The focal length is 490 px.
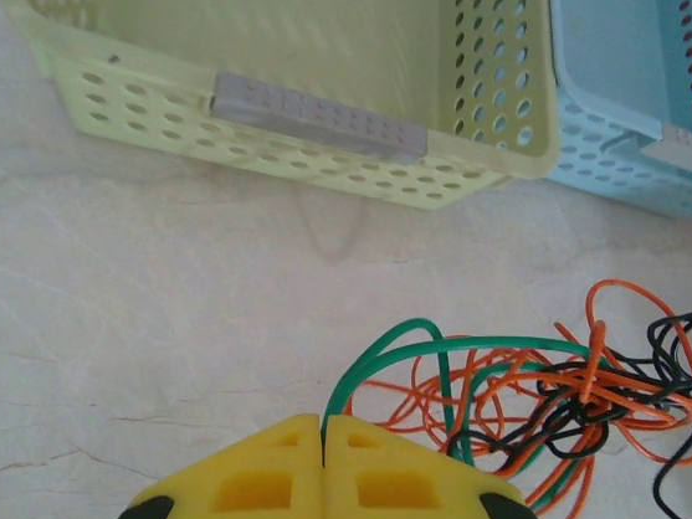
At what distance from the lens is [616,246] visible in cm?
33.3

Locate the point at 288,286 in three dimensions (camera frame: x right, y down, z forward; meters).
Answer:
(-0.028, 0.013, 0.236)

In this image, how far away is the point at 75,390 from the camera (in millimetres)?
190

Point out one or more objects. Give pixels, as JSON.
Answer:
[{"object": "green cable", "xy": [391, 335]}]

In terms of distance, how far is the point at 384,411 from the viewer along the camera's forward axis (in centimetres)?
24.0

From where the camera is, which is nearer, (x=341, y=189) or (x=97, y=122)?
(x=97, y=122)

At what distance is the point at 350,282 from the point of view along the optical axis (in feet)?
0.818

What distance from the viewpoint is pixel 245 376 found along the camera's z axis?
0.714 ft

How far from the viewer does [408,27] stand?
0.301m

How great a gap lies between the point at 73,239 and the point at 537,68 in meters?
0.219

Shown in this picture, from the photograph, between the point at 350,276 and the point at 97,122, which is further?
the point at 350,276

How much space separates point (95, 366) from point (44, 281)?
4.1 centimetres

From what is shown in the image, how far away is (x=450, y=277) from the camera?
0.900ft

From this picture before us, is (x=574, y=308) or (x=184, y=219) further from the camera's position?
(x=574, y=308)

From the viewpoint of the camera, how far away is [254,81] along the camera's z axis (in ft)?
0.521

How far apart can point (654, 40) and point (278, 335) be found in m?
0.392

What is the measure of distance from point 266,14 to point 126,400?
21.0 cm

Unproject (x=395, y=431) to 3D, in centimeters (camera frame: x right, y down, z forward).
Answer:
(2.4, 8.4, 23.9)
